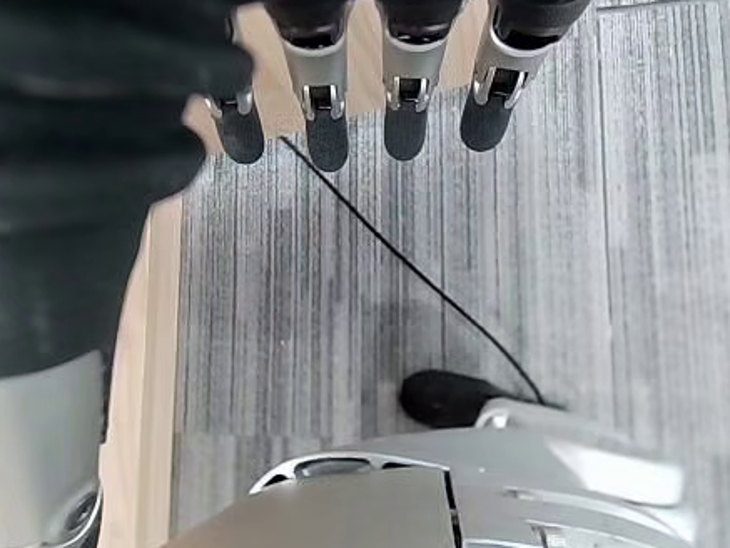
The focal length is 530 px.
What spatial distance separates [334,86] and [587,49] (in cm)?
58.2

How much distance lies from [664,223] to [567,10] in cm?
57.1

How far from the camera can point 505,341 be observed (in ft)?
2.000

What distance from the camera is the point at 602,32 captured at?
0.641 m

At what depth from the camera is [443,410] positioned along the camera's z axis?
591 mm

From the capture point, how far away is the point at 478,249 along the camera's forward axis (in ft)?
2.045

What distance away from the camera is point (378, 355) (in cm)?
62.1

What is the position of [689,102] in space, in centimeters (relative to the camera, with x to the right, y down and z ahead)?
(35.4, -18.9, 62.3)

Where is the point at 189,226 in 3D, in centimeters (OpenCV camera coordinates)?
(-23.0, -6.3, 66.4)

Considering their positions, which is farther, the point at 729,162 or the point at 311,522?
the point at 729,162

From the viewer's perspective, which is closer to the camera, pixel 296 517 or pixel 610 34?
pixel 296 517

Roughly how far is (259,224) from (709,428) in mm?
534

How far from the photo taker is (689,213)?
60.9 cm

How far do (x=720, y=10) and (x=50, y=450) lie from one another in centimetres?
78.3

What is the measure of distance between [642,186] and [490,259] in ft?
0.589

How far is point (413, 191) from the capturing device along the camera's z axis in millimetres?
636

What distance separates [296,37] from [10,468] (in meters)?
0.110

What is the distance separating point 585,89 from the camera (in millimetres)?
634

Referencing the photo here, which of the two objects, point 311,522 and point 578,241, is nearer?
point 311,522

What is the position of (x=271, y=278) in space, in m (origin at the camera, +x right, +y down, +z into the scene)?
(-0.117, 0.005, 0.645)

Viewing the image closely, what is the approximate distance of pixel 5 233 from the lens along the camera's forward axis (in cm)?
4.6
